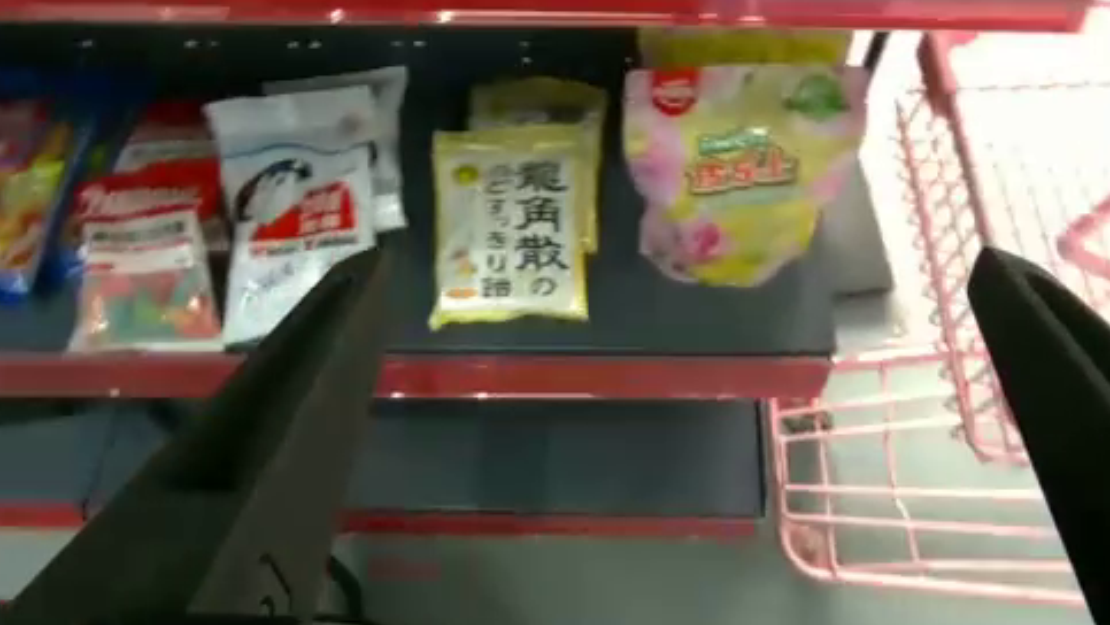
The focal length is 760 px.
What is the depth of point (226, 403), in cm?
8.4
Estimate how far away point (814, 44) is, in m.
0.575
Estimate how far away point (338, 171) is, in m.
0.646
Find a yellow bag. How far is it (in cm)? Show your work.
Position in the image: (511, 251)
Endpoints: (437, 226), (577, 226)
Apparent span = 577 - 437 = 140 px
Real span ≈ 11.9 cm
Distance from the camera = focal length · real span / apparent span = 760 · 11.9 / 140 = 64.6 cm
